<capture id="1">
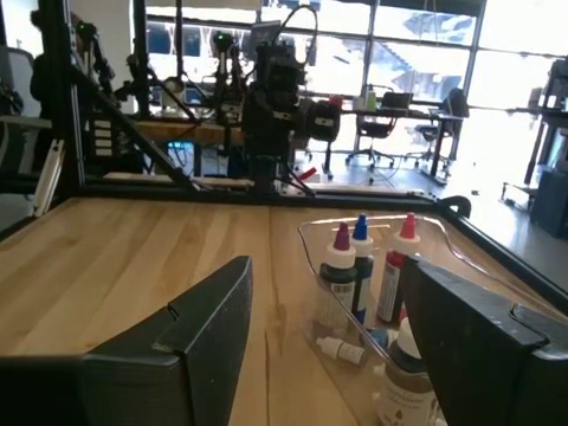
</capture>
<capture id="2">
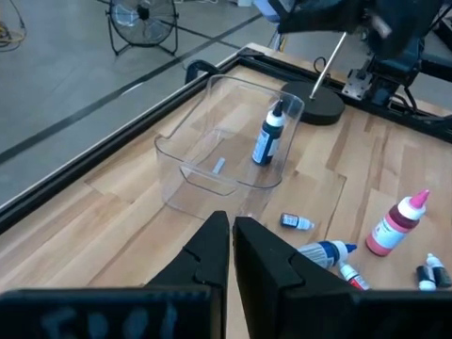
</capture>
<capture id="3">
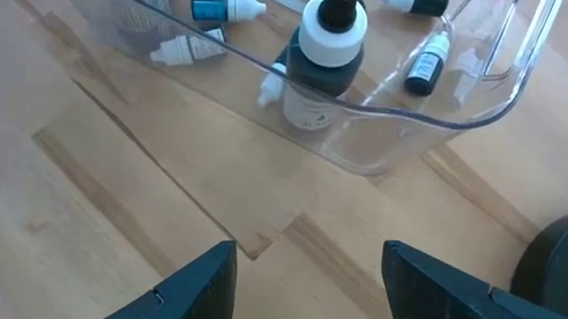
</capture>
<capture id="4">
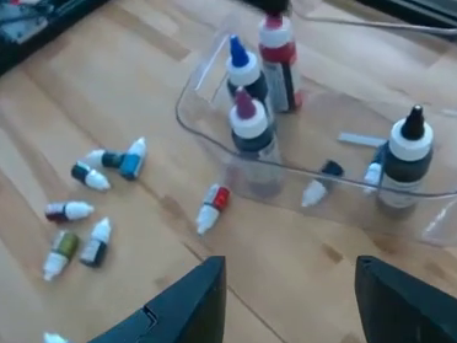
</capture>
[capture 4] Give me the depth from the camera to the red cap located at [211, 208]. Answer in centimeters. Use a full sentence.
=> The estimated depth of the red cap located at [211, 208] from the camera is 37.2 centimeters.
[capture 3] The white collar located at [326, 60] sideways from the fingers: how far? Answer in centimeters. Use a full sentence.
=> The side offset from the fingertips to the white collar located at [326, 60] works out to 0.8 centimeters to the right.
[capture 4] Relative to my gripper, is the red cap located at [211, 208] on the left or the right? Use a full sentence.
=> In the photo, the red cap located at [211, 208] is found to the left of the gripper.
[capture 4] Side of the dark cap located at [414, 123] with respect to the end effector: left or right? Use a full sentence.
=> To reach the dark cap located at [414, 123], the hand has to go right.
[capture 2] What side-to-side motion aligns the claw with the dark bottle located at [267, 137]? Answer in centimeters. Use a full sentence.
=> Measured sideways from the fingers, the position of the dark bottle located at [267, 137] is 9.0 centimeters to the right.
